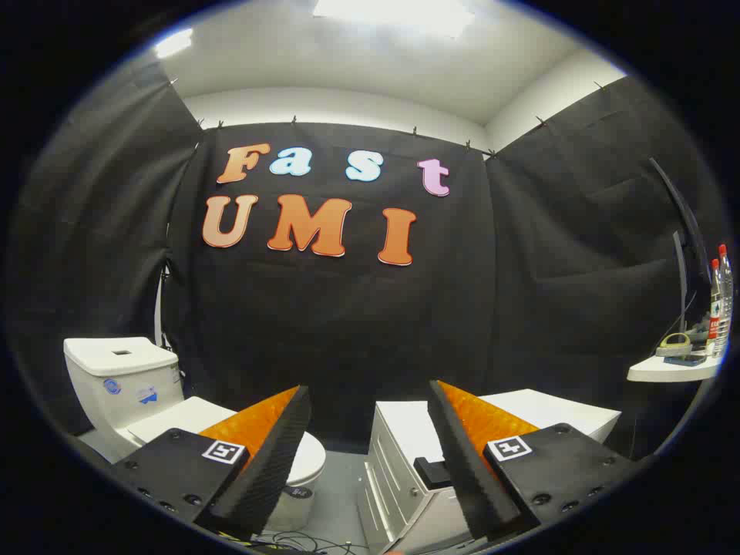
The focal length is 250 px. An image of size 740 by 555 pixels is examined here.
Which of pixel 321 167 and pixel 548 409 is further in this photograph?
pixel 321 167

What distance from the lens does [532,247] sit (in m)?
1.074

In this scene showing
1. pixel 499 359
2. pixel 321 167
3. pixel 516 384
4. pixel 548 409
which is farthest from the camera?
pixel 321 167

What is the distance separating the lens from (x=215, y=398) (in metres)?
1.149

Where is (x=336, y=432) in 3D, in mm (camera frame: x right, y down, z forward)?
(-183, 949, 1111)

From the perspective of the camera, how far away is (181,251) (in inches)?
46.78

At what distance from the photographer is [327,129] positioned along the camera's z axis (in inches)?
51.88

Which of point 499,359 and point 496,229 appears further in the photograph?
point 496,229

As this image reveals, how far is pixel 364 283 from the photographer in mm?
1201

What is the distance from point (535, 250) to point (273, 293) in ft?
4.334

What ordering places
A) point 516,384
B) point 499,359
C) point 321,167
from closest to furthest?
1. point 516,384
2. point 499,359
3. point 321,167

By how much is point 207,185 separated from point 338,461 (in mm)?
2005

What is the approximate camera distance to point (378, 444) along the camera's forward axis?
47.4 centimetres

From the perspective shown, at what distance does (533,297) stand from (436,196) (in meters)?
0.786

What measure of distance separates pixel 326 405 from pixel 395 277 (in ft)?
2.722

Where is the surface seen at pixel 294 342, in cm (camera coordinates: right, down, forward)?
(-37.0, 36.0, 115.2)

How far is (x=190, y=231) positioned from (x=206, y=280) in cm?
37.4

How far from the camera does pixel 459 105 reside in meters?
1.903

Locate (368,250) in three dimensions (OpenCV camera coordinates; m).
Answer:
(-0.009, -0.153, 1.222)

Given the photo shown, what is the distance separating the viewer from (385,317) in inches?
46.58

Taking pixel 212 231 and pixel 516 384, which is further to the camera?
pixel 212 231

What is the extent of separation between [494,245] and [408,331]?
0.710m

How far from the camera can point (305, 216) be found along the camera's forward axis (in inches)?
48.04
